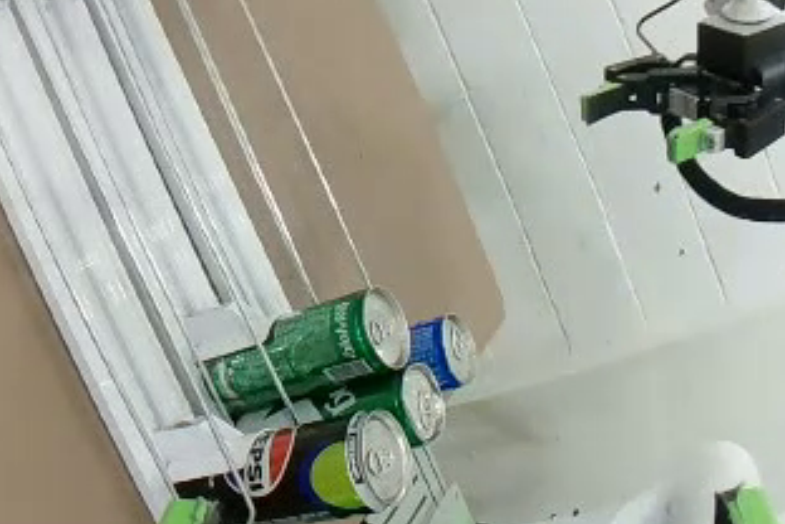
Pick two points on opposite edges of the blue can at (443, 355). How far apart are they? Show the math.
Actual size ≈ 4.7 cm
Opposite edges: (433, 321), (454, 388)
Size in the image = sqrt((454 - 433)^2 + (388 - 321)^2) = 70 px
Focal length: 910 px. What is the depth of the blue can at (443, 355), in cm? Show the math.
Depth = focal length * actual size / size in the image = 910 * 4.7 / 70 = 61.1 cm
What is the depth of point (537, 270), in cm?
204.9
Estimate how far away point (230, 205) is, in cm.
67.3
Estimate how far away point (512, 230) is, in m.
2.04
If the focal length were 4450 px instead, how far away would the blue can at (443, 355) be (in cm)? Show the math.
Depth = focal length * actual size / size in the image = 4450 * 4.7 / 70 = 298.8 cm
